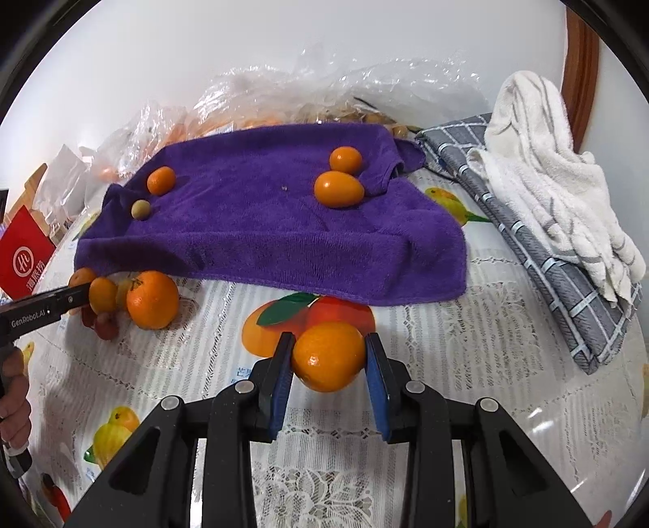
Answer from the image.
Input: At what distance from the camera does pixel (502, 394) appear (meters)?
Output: ~0.113 meters.
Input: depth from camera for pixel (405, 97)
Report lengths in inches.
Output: ~10.0 inches.
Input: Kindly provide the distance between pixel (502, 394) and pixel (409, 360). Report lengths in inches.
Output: ~2.6 inches.
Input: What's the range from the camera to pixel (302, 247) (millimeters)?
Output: ~149 millimeters.
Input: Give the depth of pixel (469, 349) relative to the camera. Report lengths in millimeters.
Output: ~135 millimeters.
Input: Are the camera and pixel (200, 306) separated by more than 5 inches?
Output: Yep.
